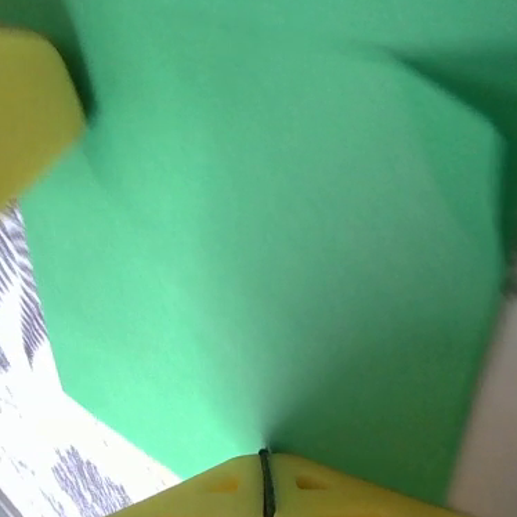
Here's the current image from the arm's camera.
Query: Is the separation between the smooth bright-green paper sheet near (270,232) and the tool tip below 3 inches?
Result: Yes
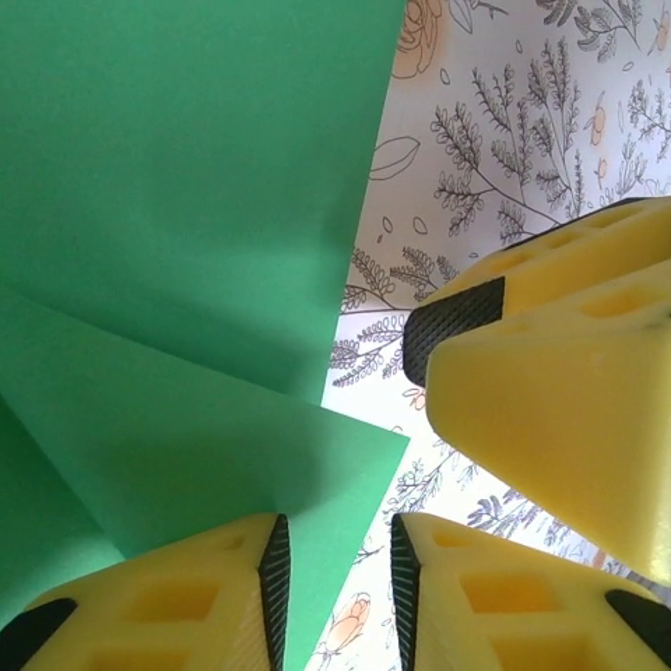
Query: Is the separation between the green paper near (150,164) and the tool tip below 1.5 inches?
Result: No
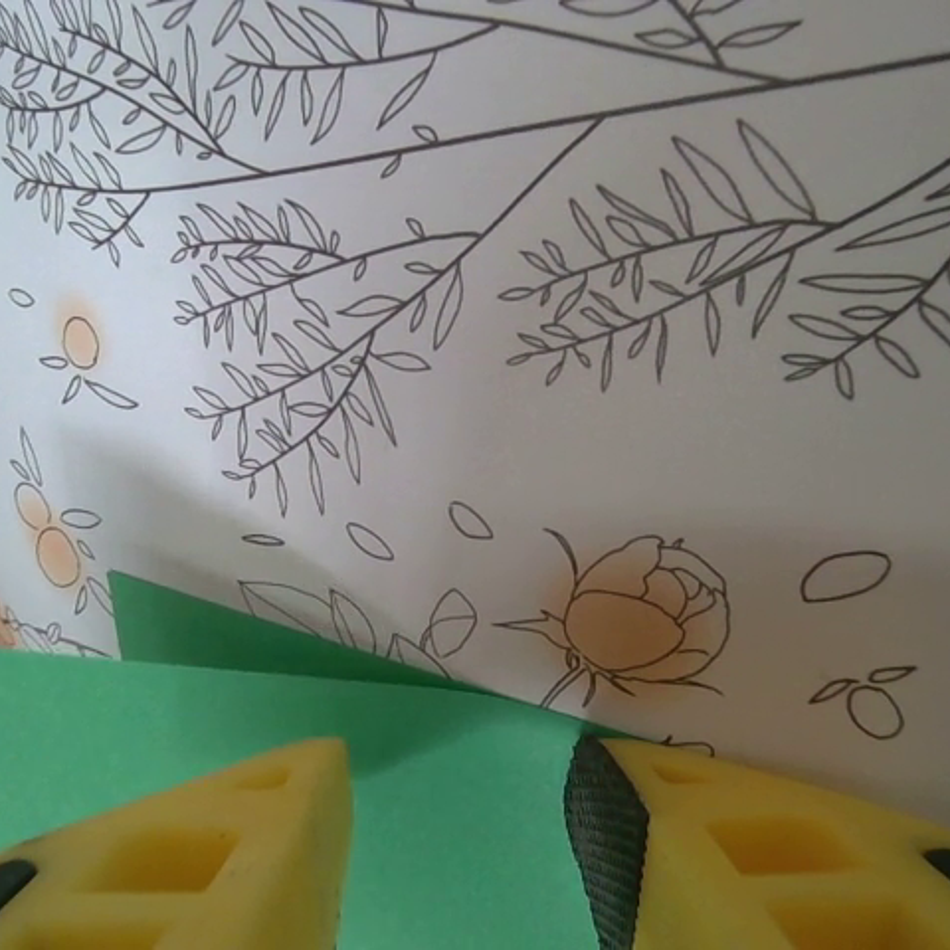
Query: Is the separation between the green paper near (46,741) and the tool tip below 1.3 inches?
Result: No
